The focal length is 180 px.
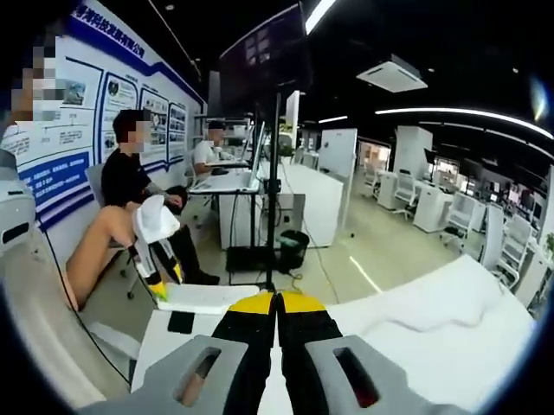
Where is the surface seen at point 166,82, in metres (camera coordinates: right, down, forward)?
(-1.850, -2.160, 2.090)

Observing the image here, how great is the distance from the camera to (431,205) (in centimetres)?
229.2

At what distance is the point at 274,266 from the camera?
163.0cm

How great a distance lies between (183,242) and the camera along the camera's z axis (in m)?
1.164

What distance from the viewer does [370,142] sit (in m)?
4.167

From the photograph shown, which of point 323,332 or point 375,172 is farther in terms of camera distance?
point 375,172

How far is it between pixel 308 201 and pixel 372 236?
1238 mm

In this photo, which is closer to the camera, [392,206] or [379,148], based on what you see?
[392,206]

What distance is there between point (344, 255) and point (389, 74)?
2.736m

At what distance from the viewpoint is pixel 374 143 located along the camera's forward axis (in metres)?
4.144

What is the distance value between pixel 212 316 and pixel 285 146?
9.371 ft

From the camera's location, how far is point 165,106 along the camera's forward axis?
2.333 m

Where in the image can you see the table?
[433,337]

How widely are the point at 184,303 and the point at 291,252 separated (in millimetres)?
1293

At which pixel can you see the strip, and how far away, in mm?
[208, 296], 335 mm

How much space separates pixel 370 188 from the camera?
4.282 metres

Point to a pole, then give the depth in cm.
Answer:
[273, 156], 78.8 cm

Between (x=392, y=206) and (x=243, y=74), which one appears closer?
(x=243, y=74)

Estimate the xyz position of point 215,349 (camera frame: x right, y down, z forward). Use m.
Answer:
(-0.024, 0.054, 0.053)

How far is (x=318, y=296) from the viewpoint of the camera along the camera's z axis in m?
1.287
